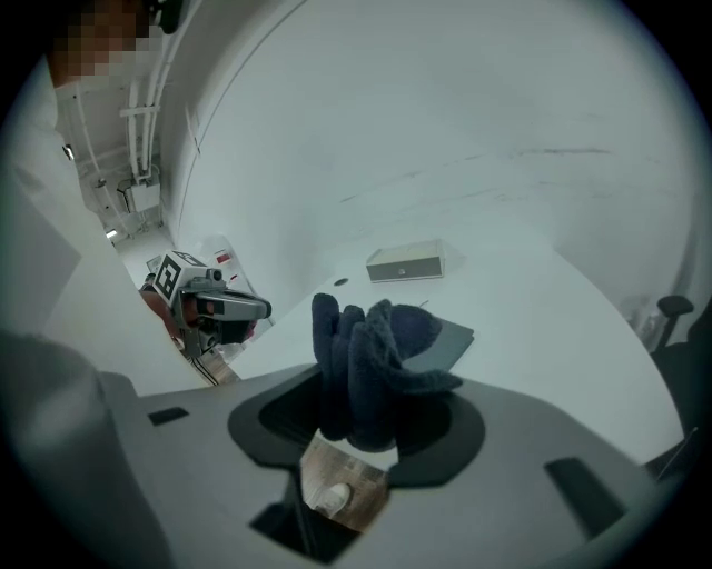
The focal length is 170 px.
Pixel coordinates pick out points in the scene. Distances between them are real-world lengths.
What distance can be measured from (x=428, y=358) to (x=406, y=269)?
32.0cm

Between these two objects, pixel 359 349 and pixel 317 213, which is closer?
pixel 359 349

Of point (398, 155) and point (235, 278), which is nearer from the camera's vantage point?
point (398, 155)

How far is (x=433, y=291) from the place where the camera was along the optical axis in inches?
16.47

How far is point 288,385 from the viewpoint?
0.07 meters

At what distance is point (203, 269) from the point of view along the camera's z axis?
8.47 inches

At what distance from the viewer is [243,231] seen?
3.682 ft

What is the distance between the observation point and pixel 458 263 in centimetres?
50.2

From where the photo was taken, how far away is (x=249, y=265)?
1.30 meters

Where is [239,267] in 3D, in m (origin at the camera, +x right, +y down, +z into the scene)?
(-1.089, -0.128, 1.395)

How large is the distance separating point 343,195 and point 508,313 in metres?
0.67

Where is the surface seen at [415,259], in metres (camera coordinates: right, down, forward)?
(0.178, -0.064, 0.481)

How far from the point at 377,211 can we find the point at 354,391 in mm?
629

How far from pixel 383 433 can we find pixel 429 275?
471 mm

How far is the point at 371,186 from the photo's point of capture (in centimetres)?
57.5

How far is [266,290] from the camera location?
133.4 centimetres

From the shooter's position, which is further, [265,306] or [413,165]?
[413,165]

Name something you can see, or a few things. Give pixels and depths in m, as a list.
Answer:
- notebook (448, 338): 0.254 m
- cloth (373, 356): 0.079 m
